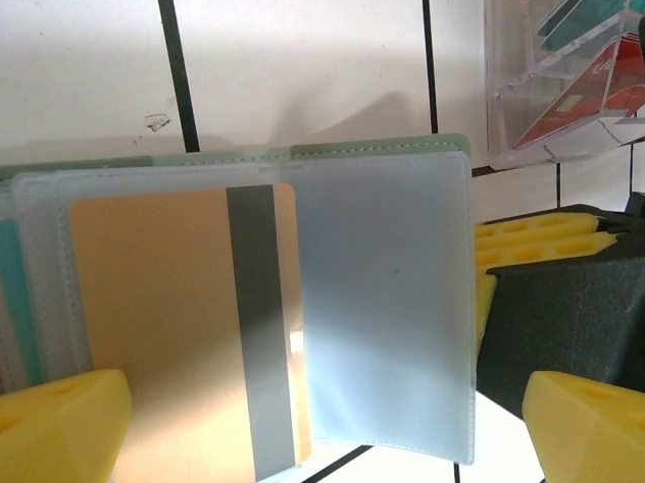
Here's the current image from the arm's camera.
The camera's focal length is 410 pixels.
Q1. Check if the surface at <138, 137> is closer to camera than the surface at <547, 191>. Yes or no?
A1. Yes.

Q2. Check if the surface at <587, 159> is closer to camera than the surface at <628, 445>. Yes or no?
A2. No.

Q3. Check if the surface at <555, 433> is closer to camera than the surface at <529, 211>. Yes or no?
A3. Yes.

